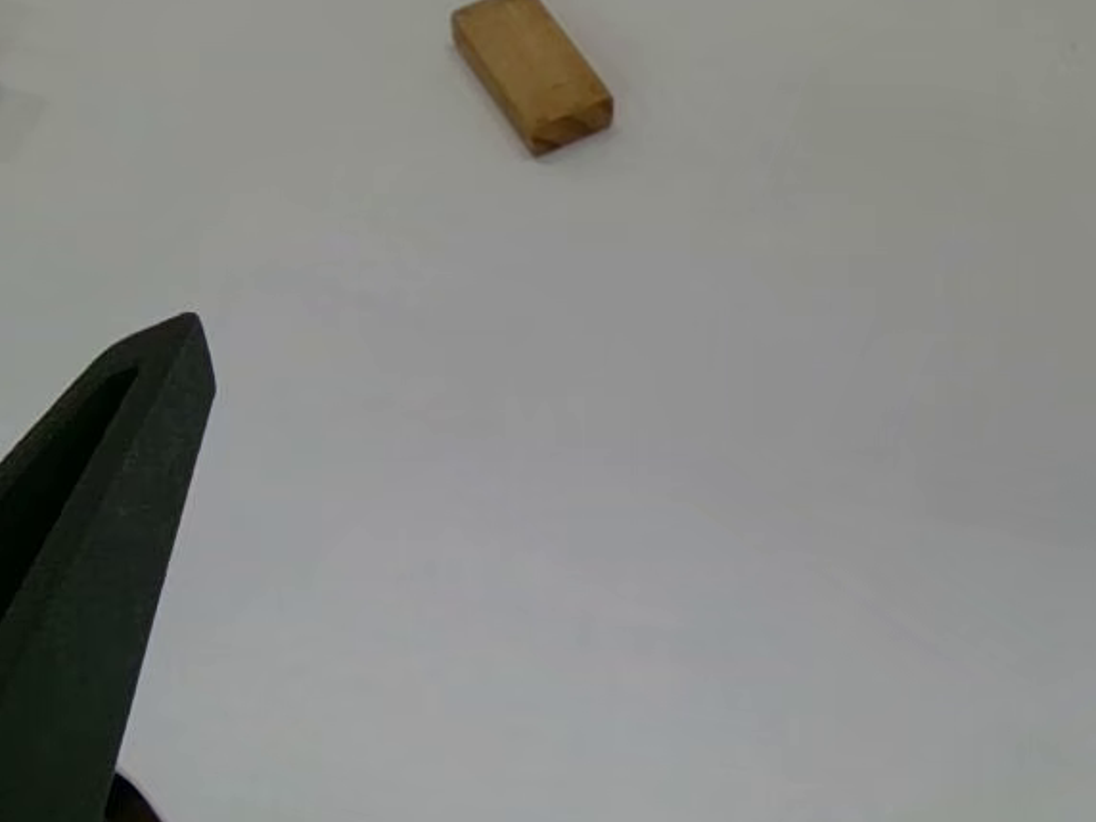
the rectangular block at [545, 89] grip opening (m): 0.030
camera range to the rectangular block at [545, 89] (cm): 36.7
